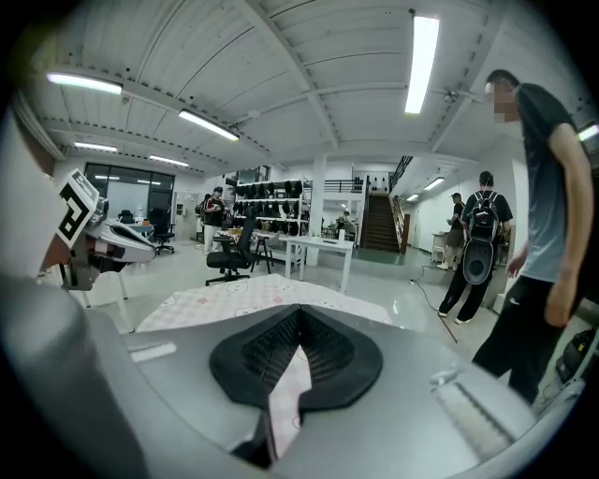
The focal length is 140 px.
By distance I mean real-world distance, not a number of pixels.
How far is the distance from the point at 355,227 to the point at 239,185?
3463mm

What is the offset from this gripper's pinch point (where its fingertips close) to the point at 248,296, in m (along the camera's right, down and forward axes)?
(-0.177, 0.153, 0.331)

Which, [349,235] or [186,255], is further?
[349,235]

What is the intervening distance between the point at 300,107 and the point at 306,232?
2.49 meters

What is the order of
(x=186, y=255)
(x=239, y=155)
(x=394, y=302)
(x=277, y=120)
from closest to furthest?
(x=394, y=302)
(x=277, y=120)
(x=186, y=255)
(x=239, y=155)

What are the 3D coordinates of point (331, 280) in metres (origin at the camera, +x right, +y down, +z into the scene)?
(0.514, 0.809, 2.440)

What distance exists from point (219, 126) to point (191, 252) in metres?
3.16

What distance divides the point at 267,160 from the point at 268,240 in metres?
2.51

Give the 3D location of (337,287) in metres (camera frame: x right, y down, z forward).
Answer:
(0.542, 0.831, 2.123)

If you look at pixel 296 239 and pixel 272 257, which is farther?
pixel 272 257

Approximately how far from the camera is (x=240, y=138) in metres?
2.60

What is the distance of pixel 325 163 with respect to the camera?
298.9 centimetres

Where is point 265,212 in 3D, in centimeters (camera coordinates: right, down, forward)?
(-85.6, -50.8, 312.3)

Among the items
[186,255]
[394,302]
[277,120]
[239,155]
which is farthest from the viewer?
[239,155]

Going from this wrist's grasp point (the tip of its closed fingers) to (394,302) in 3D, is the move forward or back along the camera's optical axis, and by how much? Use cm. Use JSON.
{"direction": "forward", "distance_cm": 153.7}

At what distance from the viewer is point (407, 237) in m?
3.77

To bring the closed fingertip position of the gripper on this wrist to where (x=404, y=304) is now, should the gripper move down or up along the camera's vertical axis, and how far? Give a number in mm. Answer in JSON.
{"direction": "down", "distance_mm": 899}

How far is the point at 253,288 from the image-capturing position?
19.45 inches

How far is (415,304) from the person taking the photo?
1.53 m

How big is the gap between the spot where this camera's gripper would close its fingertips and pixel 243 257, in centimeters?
176.5

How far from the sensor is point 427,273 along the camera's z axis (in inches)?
88.15

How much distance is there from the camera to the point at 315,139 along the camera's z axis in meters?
2.78

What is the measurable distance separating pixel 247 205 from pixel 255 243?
1.06 meters

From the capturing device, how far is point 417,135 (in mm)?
1859

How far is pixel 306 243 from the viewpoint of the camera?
1.64 m

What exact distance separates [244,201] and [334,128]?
2.56 meters
